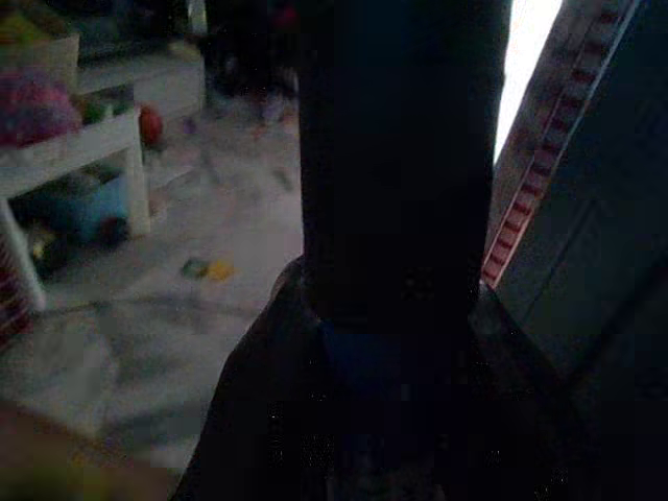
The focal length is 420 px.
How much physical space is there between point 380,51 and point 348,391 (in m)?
0.052

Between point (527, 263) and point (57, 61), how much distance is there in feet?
3.840

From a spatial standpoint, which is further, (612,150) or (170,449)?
(170,449)

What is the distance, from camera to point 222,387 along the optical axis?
6.3cm

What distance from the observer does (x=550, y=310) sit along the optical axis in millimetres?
422

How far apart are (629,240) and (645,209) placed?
0.099ft

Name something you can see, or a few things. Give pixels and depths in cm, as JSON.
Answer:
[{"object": "white toy shelf", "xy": [73, 157], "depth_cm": 99.5}]

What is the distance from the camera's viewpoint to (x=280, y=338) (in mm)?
65

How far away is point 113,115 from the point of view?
3.617 feet

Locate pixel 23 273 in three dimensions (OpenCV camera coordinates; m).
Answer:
(-0.690, 0.062, 0.942)

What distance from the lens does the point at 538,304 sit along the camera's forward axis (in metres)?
0.424

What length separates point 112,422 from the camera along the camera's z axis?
2.792 ft

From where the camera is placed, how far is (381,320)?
0.062 m

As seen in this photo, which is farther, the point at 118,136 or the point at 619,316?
the point at 118,136

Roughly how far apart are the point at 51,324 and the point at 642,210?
116.5cm

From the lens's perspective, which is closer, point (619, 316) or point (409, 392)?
point (409, 392)

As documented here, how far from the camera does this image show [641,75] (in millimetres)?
301

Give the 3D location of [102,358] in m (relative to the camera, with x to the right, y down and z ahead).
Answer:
(-0.524, 0.256, 0.959)
